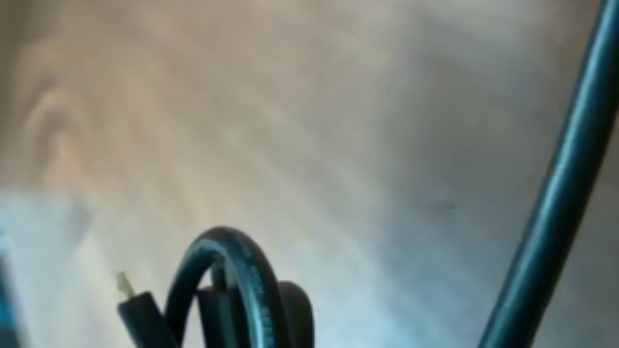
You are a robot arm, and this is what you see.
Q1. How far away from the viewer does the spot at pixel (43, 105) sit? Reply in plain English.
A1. It's 0.607 metres away.

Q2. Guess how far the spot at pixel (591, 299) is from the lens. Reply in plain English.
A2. Close to 0.169 metres.

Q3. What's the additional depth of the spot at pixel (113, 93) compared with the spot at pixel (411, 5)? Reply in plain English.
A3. Around 0.226 metres, I think.

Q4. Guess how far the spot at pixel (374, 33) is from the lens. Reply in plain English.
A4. About 0.249 metres from the camera.

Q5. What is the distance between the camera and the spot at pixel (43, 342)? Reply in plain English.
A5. Looks like 0.540 metres.

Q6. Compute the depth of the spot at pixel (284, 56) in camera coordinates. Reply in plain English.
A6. Depth: 0.295 metres.

